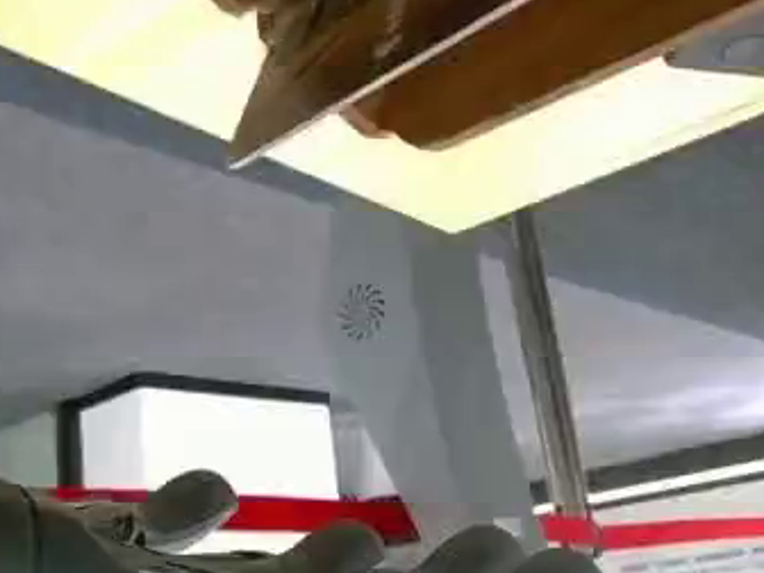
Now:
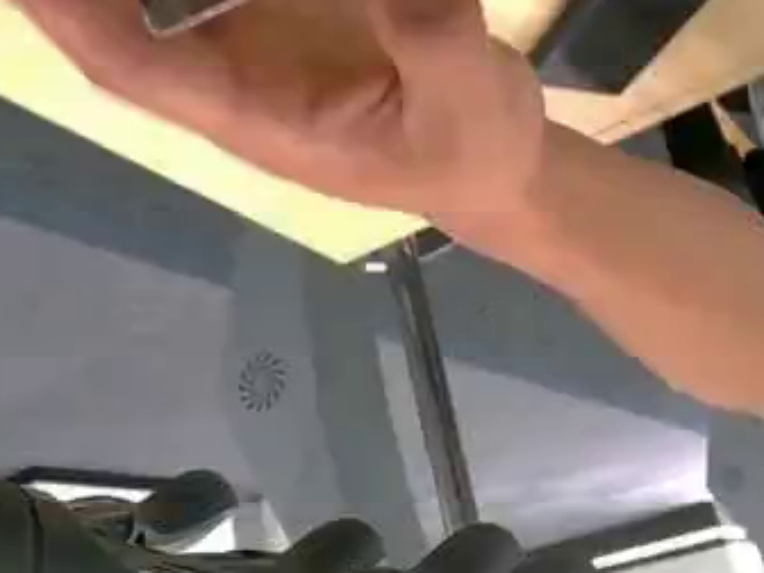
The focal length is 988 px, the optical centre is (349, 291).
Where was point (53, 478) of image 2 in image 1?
[155, 386]
